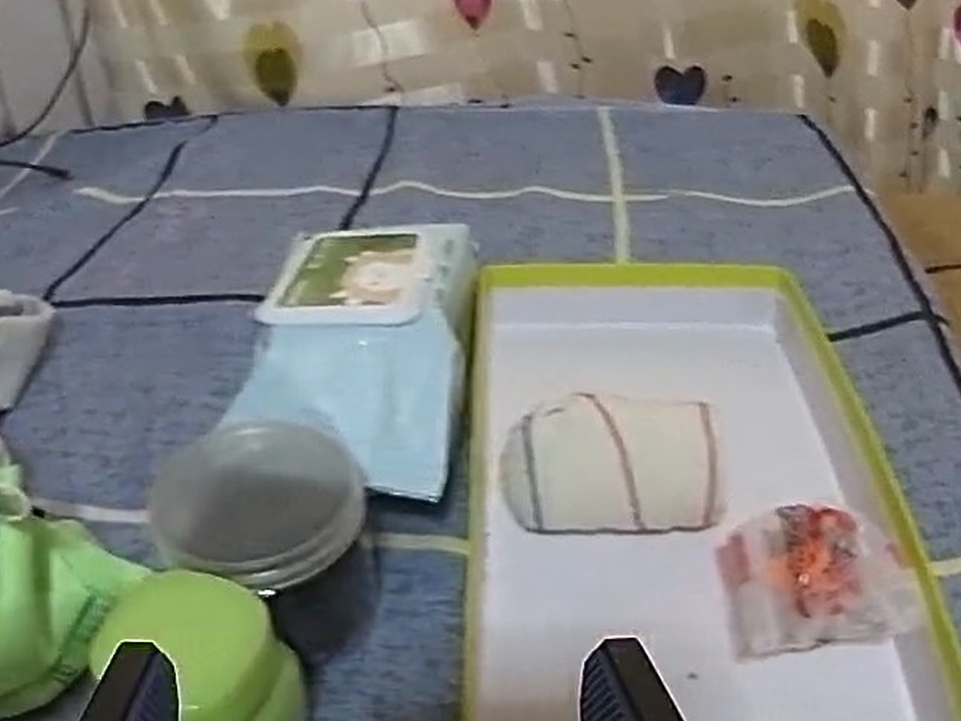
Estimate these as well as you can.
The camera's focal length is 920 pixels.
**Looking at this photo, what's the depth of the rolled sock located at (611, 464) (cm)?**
30.9 centimetres.

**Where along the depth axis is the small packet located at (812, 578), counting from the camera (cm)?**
26.8 centimetres.

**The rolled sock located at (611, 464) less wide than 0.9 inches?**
Nope.

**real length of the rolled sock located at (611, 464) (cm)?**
7.8 centimetres.

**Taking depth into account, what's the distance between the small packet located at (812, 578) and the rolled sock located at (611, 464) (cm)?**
8.0 centimetres.

